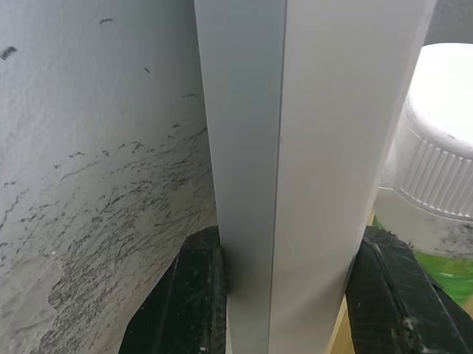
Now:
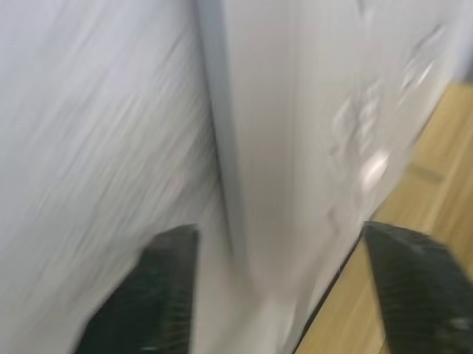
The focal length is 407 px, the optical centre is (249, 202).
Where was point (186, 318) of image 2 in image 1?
on the gripper
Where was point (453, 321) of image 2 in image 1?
on the gripper
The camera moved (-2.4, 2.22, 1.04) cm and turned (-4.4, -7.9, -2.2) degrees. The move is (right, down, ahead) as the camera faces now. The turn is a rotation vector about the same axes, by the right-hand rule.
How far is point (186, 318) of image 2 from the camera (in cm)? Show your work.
Same point in image 1: it moves with the camera, so can't triangulate
Estimated depth ≈ 7.4 cm
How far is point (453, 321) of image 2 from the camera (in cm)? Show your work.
Same point in image 1: it moves with the camera, so can't triangulate
Estimated depth ≈ 6.2 cm
